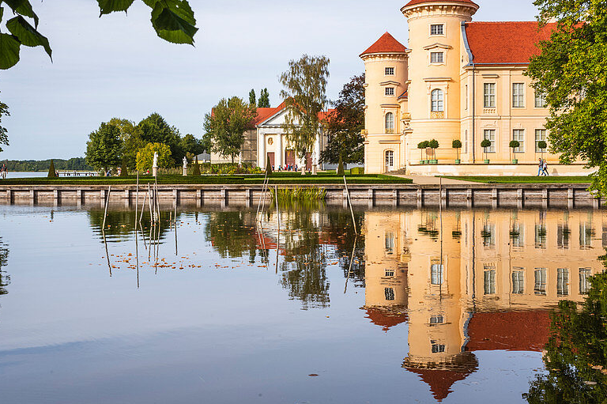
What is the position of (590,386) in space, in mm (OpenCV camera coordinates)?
(3226, 2068, 7496)

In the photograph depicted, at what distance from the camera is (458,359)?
348 inches

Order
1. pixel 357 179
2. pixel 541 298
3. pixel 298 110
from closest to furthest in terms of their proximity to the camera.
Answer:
pixel 541 298
pixel 357 179
pixel 298 110

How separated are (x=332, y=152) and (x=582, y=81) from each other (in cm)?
5860

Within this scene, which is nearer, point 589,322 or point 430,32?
point 589,322

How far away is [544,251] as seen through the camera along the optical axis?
19807 mm

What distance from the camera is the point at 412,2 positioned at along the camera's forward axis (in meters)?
54.4

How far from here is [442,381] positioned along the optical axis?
26.1 ft

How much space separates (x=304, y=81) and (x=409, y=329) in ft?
170

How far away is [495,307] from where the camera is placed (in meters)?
11.9

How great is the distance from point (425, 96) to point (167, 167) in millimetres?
34308

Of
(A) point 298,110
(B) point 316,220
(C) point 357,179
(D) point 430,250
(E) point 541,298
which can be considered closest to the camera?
(E) point 541,298

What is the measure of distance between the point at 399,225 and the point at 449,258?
988 cm

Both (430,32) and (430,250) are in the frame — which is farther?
(430,32)

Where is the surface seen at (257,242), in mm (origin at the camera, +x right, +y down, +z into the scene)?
(-1617, 1396, 22124)

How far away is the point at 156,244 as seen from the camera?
21360 millimetres

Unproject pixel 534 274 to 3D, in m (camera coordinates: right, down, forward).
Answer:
(5.42, 1.70, 15.46)

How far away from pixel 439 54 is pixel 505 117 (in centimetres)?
772

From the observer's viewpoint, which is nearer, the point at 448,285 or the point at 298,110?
the point at 448,285

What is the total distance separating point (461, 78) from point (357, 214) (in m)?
25.9

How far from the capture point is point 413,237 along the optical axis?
23.4 meters

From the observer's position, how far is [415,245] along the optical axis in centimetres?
2106

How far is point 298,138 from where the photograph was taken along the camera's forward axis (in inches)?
2365
